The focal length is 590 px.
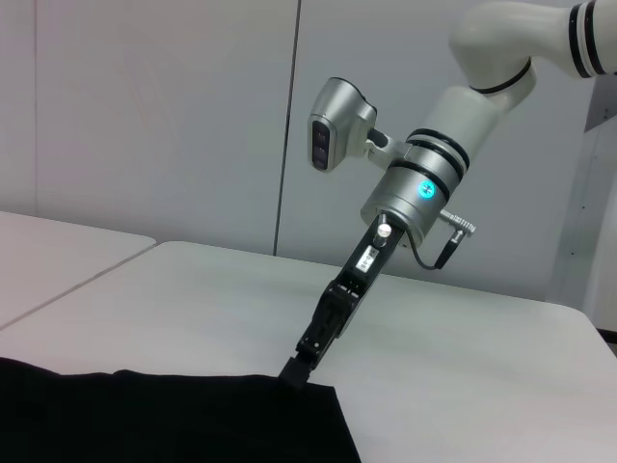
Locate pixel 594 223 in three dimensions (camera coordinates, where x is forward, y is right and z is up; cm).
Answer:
(172.6, 85.1, 3.4)

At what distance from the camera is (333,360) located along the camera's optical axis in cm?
54.5

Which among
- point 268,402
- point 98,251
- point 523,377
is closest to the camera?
point 268,402

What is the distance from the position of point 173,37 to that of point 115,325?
1.415 ft

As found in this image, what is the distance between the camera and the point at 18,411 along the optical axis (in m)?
0.406

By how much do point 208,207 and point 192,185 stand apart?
4.0cm

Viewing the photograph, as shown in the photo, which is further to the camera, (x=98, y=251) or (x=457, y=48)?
(x=98, y=251)

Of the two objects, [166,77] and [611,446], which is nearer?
[611,446]

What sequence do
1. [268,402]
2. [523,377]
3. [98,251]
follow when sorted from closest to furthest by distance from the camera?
1. [268,402]
2. [523,377]
3. [98,251]

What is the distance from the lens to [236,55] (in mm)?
798

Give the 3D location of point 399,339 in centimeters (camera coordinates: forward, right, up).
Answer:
(60.8, 10.1, -10.8)

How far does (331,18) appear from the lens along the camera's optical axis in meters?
0.764

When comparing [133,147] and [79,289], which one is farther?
[133,147]

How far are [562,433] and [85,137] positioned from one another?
28.41 inches

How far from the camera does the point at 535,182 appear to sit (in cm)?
77.1

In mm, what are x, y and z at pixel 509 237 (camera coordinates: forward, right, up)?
(793, 279, -4)

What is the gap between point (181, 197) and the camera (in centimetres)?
86.4

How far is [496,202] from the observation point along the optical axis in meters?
0.785

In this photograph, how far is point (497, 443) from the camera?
1.450ft

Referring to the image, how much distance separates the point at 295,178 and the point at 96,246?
0.284 meters

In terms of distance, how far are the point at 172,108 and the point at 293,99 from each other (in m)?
0.175

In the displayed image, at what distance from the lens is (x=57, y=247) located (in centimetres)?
76.8

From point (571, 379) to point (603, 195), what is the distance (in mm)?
1327
